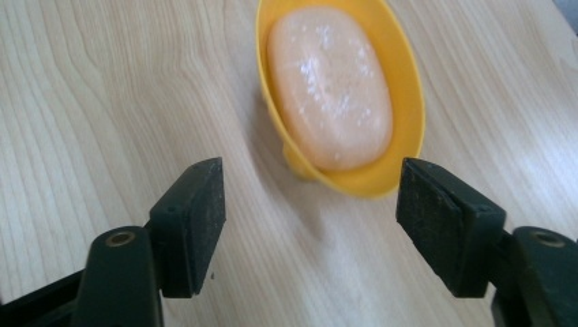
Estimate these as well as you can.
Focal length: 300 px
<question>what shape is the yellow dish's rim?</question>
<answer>roughly oval</answer>
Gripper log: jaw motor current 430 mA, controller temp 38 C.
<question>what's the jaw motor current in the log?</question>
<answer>430 mA</answer>
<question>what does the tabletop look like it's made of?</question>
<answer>wood or wood-look laminate</answer>
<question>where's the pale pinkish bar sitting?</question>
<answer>in the yellow dish</answer>
<question>does the yellow dish at (409, 102) sit further than 10 in away from the lens
Reply YES or NO.</question>
<answer>NO</answer>
